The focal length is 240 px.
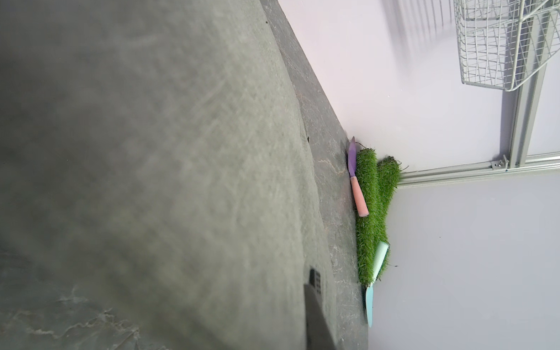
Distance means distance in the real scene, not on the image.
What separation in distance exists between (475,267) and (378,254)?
0.836 ft

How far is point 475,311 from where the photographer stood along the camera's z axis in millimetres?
607

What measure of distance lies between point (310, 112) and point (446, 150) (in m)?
0.481

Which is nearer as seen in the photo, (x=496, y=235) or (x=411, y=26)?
(x=411, y=26)

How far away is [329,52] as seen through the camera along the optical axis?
0.519 m

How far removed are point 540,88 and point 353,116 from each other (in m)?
0.364

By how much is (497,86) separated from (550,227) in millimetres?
487

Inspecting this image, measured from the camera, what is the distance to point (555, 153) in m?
0.635

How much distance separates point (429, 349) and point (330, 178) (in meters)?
0.480

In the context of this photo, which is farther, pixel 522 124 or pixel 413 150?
pixel 413 150

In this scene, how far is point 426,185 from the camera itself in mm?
802

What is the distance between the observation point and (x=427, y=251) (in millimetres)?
716

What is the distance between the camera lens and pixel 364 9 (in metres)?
0.446

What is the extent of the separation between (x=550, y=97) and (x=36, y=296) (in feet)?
2.758

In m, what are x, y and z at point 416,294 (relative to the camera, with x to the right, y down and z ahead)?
(0.376, 0.308, 0.684)

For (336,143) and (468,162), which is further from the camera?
(468,162)

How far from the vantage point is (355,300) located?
58.5cm

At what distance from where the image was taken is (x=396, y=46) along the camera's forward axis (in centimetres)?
49.4

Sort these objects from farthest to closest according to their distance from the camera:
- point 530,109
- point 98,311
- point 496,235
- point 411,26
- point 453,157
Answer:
1. point 453,157
2. point 496,235
3. point 530,109
4. point 411,26
5. point 98,311

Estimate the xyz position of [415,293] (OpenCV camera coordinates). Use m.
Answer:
(0.374, 0.306, 0.684)

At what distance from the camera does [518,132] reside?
578mm

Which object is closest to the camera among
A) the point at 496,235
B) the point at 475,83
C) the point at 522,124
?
the point at 475,83

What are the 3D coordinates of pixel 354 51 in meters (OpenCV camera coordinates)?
(0.160, -0.252, 0.514)
